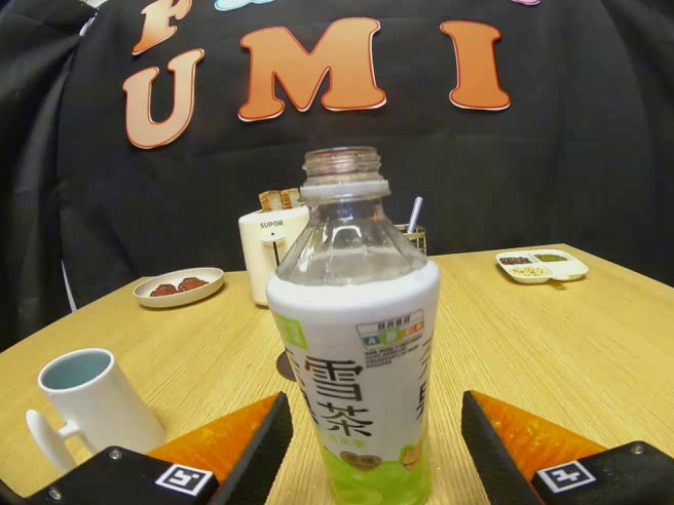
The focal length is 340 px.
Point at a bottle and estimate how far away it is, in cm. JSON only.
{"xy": [352, 282], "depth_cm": 10.5}
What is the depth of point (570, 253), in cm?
64.5
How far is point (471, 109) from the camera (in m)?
0.68
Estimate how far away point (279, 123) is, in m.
0.71
